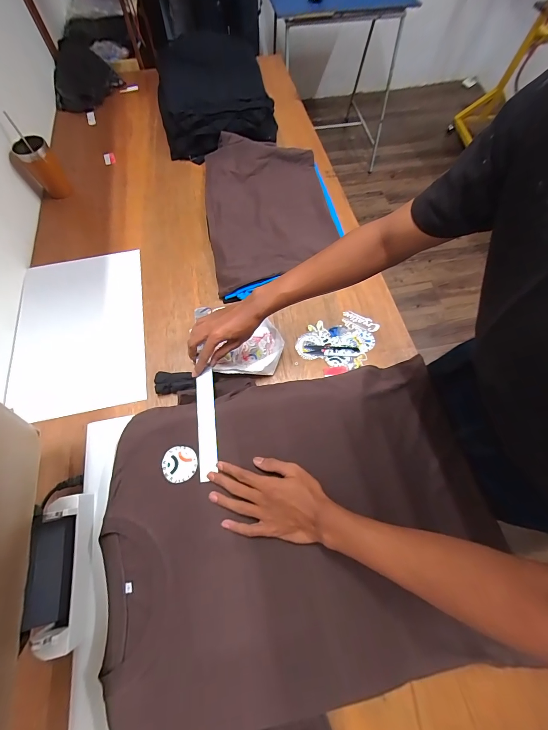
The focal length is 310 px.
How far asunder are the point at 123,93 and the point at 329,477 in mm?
1424

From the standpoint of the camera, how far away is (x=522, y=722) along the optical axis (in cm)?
51.1

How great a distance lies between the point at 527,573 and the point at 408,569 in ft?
0.349

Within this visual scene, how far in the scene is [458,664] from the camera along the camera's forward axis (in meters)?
0.475

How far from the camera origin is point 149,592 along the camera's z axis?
17.95 inches

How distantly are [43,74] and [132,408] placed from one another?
3.795ft

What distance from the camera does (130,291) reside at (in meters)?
0.844

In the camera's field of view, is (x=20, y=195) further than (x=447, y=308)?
No

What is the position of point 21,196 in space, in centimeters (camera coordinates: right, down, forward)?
(-67.7, -45.4, 74.9)

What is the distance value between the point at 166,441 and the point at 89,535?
0.178m

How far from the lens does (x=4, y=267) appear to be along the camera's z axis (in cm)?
72.5

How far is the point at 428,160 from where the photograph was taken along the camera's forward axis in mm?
2174

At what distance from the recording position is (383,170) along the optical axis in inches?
80.48

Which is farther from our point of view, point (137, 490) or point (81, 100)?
point (81, 100)

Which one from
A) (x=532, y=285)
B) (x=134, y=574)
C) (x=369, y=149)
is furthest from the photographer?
(x=369, y=149)

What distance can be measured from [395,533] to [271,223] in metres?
0.721

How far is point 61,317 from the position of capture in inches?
32.45

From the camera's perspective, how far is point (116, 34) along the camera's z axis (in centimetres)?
101.1

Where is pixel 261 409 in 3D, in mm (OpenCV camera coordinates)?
(-23, 73, 553)

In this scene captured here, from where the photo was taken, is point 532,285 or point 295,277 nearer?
point 532,285

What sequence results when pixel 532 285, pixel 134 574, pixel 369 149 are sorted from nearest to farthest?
1. pixel 532 285
2. pixel 134 574
3. pixel 369 149

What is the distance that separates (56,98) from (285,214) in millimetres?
924

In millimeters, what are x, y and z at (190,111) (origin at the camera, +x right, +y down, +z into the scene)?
(-245, -746, 814)
